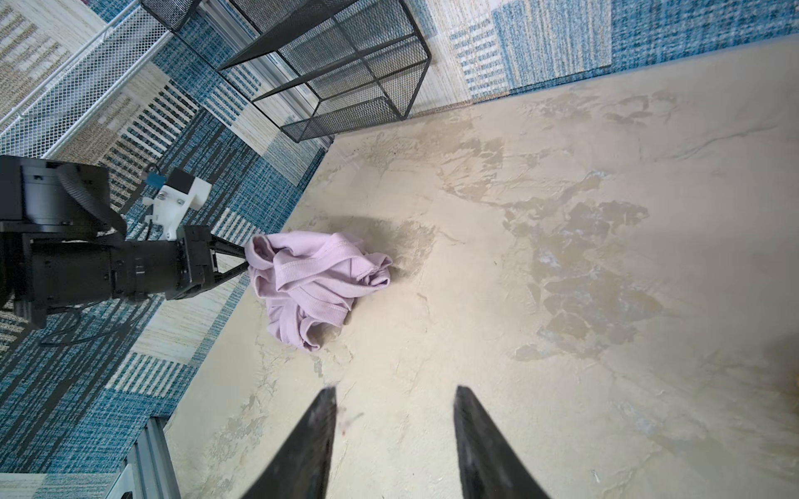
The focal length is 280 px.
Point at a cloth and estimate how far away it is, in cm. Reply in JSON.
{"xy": [312, 271], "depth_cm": 35.7}
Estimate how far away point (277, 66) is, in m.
0.639
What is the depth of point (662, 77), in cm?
30.6
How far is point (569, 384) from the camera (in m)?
0.228
